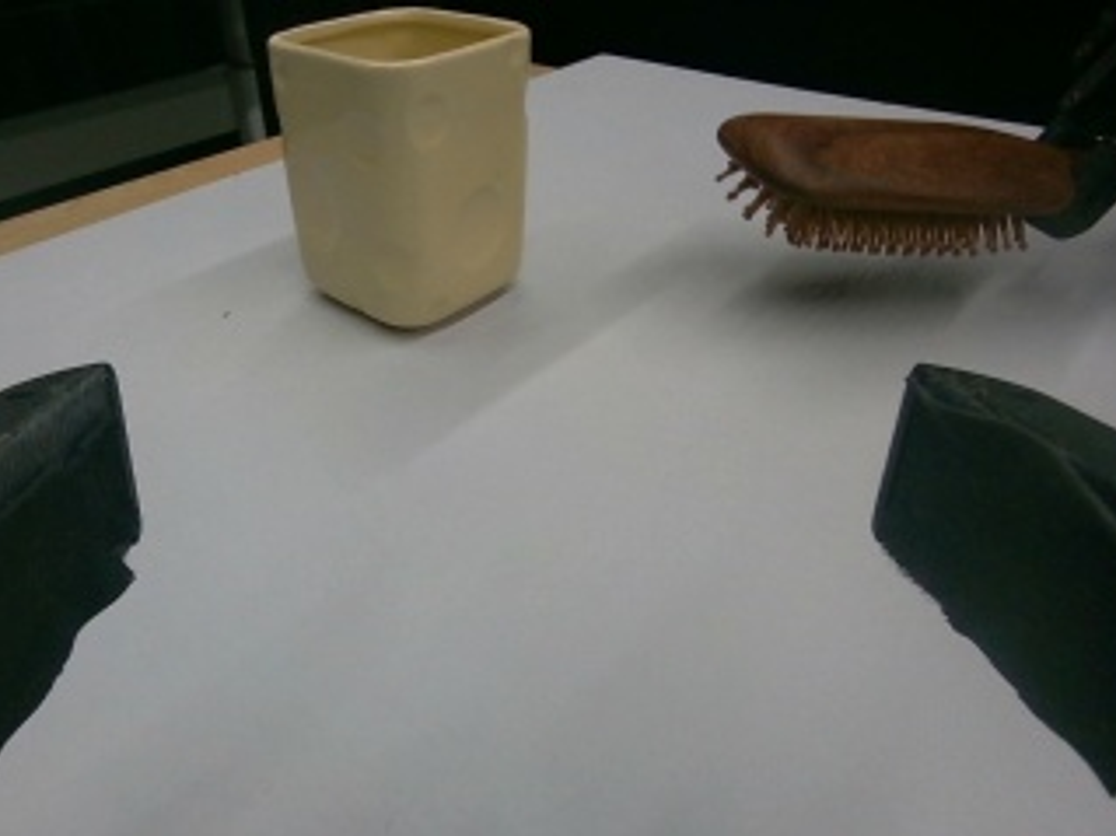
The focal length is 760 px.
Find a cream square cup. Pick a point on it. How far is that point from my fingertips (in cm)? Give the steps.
Where the fingertips would meet: pixel (488, 387), depth ≈ 10.8 cm
Cream square cup: pixel (400, 78), depth ≈ 25.6 cm
Ahead = object depth - fingertip depth = 25.6 - 10.8 = 14.8 cm
Right of the fingertips ≈ -2.3 cm
Down from the fingertips ≈ -11.1 cm
Distance = √(ahead² + right² + down²) = √(14.8² + (-2.3)² + (-11.1)²) = 18.6 cm
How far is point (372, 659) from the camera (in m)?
0.201
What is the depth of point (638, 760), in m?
0.178
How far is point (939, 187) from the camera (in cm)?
30.1
